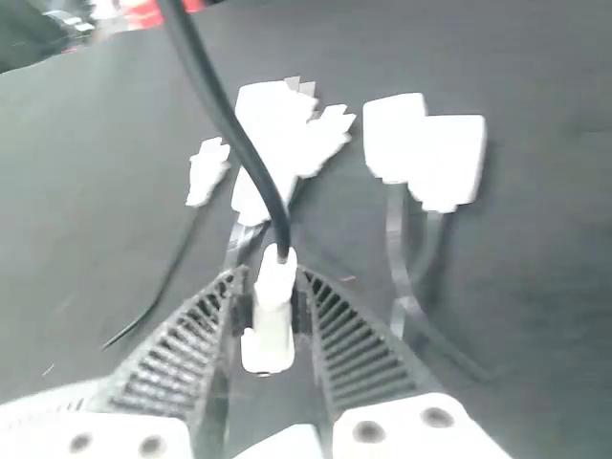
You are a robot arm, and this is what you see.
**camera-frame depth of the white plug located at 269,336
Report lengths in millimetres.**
Its depth is about 128 mm.

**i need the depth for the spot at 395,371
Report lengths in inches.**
It's roughly 3.5 in from the lens.

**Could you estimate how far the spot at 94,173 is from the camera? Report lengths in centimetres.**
Somewhere near 44.1 cm.

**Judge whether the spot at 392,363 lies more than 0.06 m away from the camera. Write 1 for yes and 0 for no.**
1

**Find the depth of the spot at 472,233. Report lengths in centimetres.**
23.8 cm, roughly.

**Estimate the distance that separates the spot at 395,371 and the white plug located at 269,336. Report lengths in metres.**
Around 0.049 m, point to point.

